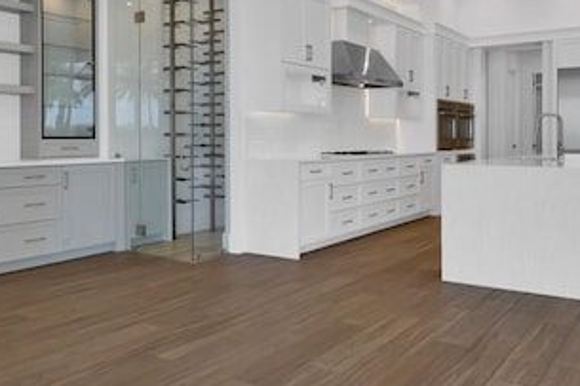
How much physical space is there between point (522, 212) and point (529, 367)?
1.41 meters

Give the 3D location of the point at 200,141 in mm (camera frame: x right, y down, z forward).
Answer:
(-793, -491, 5241)

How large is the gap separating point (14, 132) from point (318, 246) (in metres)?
2.87

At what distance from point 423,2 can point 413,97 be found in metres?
1.30

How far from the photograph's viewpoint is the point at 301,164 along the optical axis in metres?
4.84

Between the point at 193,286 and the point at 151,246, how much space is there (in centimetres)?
163

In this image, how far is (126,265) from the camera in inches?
195

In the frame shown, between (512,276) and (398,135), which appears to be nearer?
(512,276)

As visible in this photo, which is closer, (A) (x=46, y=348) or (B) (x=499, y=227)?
(A) (x=46, y=348)

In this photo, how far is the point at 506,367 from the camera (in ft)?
8.27

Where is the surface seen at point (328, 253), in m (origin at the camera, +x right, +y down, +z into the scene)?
(0.37, 0.54, 5.12)

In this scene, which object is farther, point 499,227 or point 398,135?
point 398,135

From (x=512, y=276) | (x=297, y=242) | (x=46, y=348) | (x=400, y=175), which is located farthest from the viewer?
(x=400, y=175)

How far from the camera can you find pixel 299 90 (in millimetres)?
5259

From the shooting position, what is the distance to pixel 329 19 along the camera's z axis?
18.0 ft

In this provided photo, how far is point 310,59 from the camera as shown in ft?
17.1

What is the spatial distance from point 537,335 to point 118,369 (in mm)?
2078

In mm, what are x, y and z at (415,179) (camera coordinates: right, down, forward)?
(1567, -175, 6738)

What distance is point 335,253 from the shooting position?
512 cm

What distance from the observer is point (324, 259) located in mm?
4895

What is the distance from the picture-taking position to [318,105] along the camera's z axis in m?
5.41

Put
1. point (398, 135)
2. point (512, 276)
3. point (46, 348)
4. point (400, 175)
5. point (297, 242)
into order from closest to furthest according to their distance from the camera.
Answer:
point (46, 348) → point (512, 276) → point (297, 242) → point (400, 175) → point (398, 135)

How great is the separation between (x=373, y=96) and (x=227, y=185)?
2632 mm
